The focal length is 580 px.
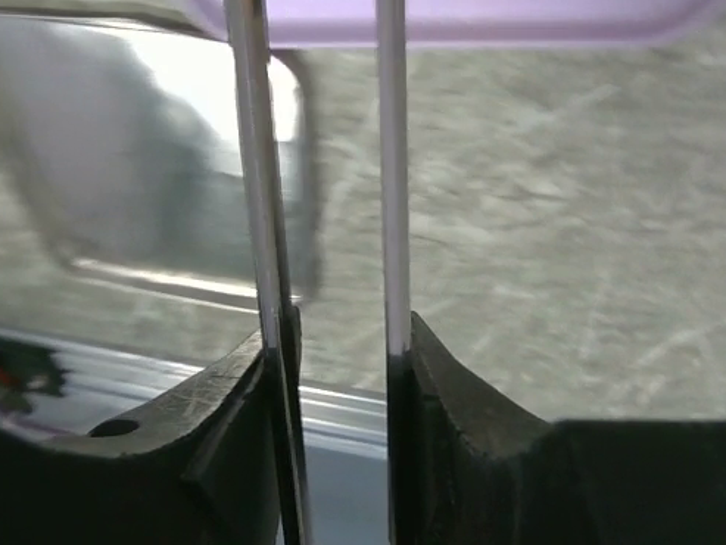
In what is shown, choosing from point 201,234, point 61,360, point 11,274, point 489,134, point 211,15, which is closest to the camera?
point 211,15

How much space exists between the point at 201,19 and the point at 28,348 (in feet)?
1.270

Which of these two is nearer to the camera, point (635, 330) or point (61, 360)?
point (635, 330)

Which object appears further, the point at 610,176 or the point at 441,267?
the point at 441,267

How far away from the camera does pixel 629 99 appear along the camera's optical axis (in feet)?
0.810

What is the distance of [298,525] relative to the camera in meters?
0.117

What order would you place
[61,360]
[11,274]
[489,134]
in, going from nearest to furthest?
[489,134] → [11,274] → [61,360]

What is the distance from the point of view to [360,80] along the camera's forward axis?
267 mm

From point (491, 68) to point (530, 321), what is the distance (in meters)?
0.168

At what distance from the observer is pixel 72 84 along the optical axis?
11.85 inches

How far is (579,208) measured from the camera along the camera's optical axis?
0.292 metres

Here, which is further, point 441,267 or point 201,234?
point 201,234

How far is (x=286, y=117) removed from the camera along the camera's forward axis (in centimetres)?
28.7

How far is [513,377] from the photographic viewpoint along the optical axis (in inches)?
15.83

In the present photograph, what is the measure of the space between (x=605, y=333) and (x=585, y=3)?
20.4 cm

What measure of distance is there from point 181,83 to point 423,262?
0.539 feet

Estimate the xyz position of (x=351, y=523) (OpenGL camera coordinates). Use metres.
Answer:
(-0.013, -0.271, -0.635)

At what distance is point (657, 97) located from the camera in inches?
9.61

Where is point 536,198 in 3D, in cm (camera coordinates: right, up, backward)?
(8.9, 3.8, -29.3)

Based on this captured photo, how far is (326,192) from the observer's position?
1.043ft

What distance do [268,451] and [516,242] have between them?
23.7 cm

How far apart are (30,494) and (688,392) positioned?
16.31 inches

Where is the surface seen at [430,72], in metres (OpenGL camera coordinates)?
(0.031, 0.090, -0.258)
